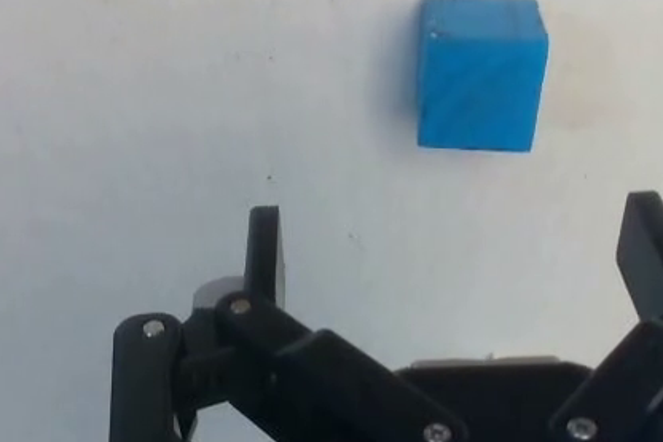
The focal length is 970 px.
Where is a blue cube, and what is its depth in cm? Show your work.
Position in the image: (482, 72)
Edge pixels: (417, 70), (544, 76)
Apparent span = sqrt((544 - 417)^2 + (76 - 70)^2) = 127 px
Actual span ≈ 5.1 cm
Distance = focal length * actual span / apparent span = 970 * 5.1 / 127 = 39.0 cm
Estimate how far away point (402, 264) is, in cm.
51.3
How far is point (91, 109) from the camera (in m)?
0.47
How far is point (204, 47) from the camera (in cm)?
44.4
